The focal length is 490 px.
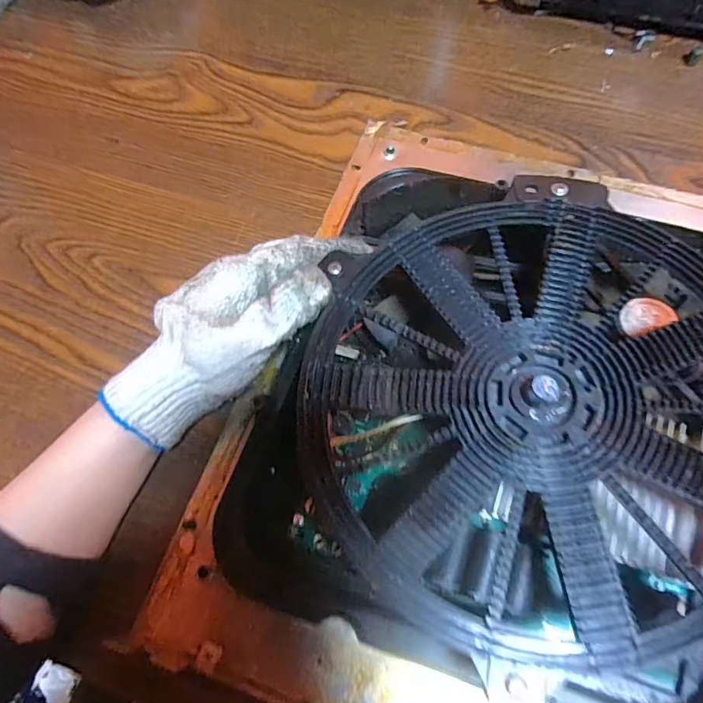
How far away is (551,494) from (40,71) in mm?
531

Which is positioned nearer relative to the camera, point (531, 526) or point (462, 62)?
point (531, 526)

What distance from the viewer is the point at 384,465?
28.2 cm

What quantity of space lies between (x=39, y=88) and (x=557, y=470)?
50.4 centimetres

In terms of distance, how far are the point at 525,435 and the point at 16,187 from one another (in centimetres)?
41.6

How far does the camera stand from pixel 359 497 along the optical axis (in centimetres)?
27.7

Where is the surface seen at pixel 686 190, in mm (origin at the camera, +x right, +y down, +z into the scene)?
(247, -116, 364)

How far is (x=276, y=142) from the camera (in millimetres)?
408

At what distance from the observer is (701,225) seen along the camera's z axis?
1.143ft

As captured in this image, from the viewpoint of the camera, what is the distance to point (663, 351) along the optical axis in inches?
9.50

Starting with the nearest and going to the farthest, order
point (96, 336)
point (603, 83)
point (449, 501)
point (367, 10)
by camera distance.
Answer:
point (449, 501) < point (96, 336) < point (603, 83) < point (367, 10)

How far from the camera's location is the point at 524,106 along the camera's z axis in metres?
0.409

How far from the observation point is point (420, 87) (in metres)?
0.424

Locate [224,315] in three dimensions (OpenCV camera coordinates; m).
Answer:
(-0.069, -0.018, 0.272)

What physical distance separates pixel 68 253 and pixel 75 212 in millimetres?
37

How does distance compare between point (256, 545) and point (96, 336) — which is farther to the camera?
point (96, 336)

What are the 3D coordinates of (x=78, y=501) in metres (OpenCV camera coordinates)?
(-0.145, 0.082, 0.260)

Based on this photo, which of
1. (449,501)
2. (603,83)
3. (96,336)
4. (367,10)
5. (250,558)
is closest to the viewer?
(449,501)

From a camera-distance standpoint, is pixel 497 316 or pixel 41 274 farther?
pixel 41 274

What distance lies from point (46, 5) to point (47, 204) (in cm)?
23.2

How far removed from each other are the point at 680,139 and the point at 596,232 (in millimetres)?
193

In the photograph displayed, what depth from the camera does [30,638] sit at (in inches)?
9.70

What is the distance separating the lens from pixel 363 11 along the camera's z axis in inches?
18.40
